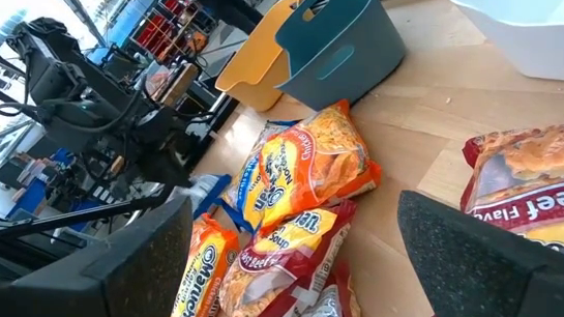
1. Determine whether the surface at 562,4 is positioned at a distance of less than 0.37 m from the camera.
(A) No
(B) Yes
(B) Yes
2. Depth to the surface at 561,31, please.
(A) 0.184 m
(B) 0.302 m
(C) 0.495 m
(A) 0.184 m
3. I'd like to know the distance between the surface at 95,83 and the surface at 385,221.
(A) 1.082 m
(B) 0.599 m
(B) 0.599 m
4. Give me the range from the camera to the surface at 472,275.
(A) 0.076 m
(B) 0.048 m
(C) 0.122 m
(A) 0.076 m
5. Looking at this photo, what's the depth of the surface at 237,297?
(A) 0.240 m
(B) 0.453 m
(A) 0.240 m
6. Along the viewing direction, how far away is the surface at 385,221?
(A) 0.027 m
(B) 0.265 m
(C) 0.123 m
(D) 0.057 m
(B) 0.265 m
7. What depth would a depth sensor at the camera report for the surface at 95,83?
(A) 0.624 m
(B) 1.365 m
(A) 0.624 m
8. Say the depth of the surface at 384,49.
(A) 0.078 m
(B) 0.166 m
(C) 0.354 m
(C) 0.354 m
